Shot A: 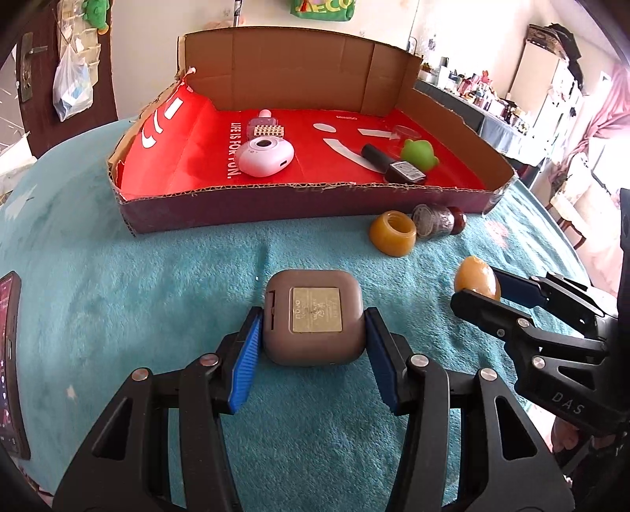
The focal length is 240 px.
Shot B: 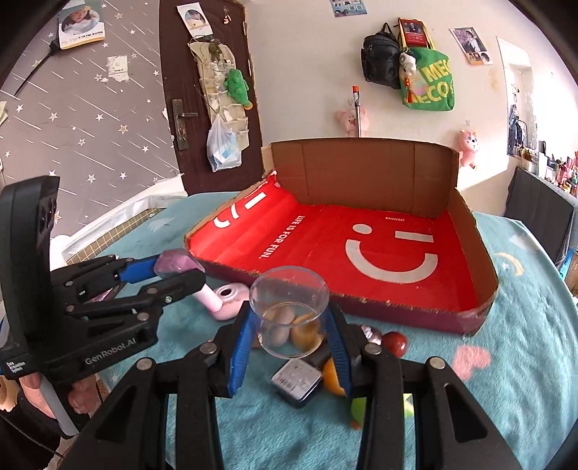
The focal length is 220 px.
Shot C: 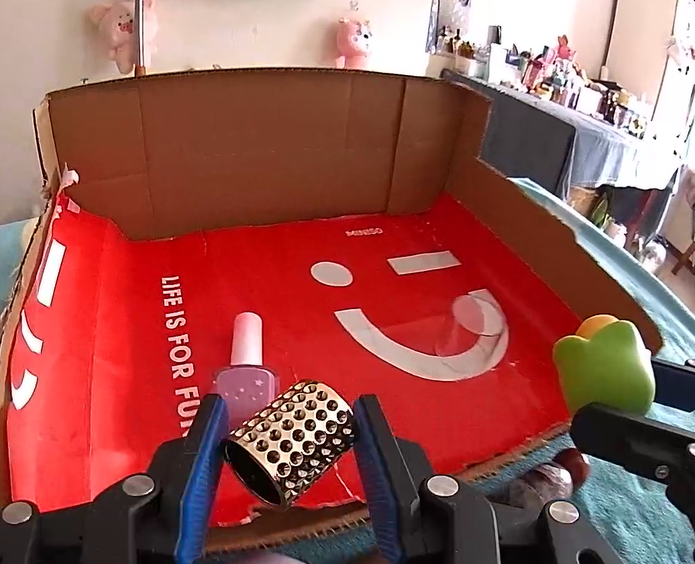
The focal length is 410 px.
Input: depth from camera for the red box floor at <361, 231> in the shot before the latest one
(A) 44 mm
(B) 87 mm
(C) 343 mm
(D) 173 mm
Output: (C)
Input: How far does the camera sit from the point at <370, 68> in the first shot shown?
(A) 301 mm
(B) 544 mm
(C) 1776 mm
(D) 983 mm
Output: (A)
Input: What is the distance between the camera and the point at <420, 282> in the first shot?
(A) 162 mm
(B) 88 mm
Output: (A)
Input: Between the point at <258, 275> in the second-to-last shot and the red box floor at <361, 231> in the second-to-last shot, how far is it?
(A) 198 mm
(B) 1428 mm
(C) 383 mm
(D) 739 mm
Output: (A)
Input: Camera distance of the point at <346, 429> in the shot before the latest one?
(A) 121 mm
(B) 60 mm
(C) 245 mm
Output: (A)
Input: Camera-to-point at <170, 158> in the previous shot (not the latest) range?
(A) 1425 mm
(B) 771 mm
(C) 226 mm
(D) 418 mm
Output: (B)
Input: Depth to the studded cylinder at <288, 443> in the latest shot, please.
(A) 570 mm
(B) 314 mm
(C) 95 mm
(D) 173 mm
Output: (C)
